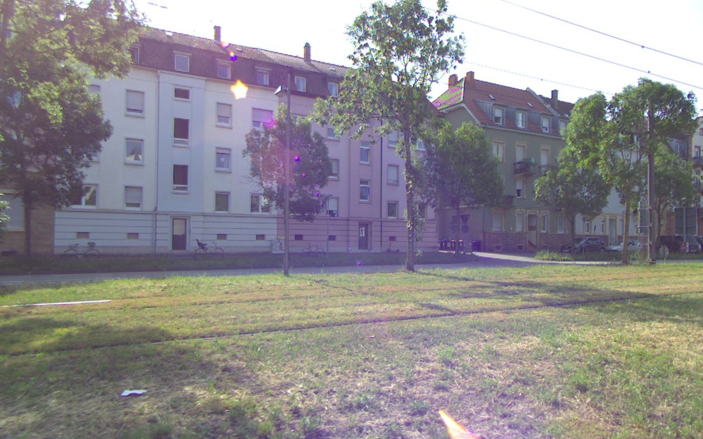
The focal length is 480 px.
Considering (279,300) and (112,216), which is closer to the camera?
(279,300)

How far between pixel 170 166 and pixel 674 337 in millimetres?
31801

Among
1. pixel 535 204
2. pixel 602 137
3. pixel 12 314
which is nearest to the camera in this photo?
pixel 12 314

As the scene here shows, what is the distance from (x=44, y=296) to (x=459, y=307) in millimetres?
8275

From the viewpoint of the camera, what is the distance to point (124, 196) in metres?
31.5

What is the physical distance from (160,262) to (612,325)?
21438 millimetres

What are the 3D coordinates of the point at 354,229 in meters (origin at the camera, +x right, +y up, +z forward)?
(0.24, -0.78, 39.92)

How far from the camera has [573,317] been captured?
7275 millimetres

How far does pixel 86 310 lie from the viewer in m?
7.72

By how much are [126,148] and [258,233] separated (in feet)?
38.3

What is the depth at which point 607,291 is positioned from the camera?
35.9 ft

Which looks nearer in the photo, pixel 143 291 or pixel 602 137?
pixel 143 291

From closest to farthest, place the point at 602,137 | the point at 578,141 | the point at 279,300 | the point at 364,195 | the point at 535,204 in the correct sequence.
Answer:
the point at 279,300 < the point at 602,137 < the point at 578,141 < the point at 364,195 < the point at 535,204

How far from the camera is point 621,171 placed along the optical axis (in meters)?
22.5

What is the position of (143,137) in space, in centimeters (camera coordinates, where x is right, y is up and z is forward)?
(-1407, 531, 3206)

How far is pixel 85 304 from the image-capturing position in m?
8.38

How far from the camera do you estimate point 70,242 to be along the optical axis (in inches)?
1167

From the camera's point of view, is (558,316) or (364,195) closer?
(558,316)

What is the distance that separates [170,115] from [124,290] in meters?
24.9

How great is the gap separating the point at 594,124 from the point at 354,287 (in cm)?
2075

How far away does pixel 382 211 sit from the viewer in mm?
41801

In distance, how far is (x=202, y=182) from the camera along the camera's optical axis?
33995 millimetres

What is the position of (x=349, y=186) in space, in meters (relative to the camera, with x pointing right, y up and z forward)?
(-0.16, 2.68, 39.85)
